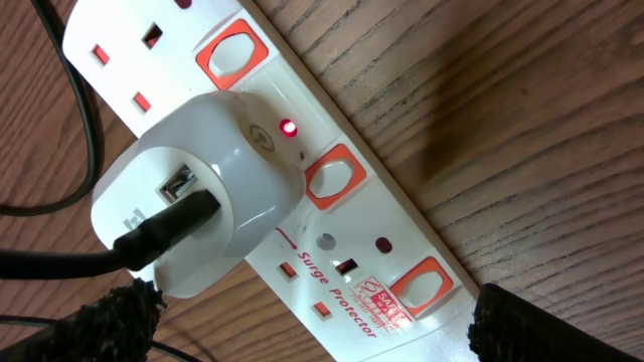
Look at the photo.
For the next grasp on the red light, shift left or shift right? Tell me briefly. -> Easy: left.
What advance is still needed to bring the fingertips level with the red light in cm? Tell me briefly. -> 4.0 centimetres forward.
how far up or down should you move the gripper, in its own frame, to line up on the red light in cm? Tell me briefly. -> That's 4.1 centimetres up, gripper frame.
